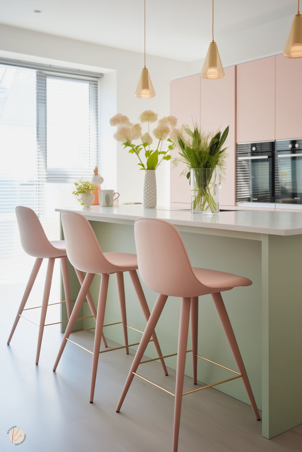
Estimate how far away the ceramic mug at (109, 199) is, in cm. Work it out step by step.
Opposite edges: (98, 195), (119, 195)
Physical size ~ 15.1 cm
Apparent size = 119 - 98 = 21 px
Focal length ~ 440 px
Depth = focal length * physical size / apparent size = 440 * 15.1 / 21 = 316.4 cm
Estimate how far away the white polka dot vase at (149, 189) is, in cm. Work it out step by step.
Opposite edges: (150, 169), (150, 208)
Physical size ~ 26.1 cm
Apparent size = 208 - 169 = 39 px
Depth = focal length * physical size / apparent size = 440 * 26.1 / 39 = 294.5 cm
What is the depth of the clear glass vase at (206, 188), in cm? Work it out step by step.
Opposite edges: (204, 168), (204, 214)
Physical size ~ 25.0 cm
Apparent size = 214 - 168 = 46 px
Depth = focal length * physical size / apparent size = 440 * 25.0 / 46 = 239.1 cm
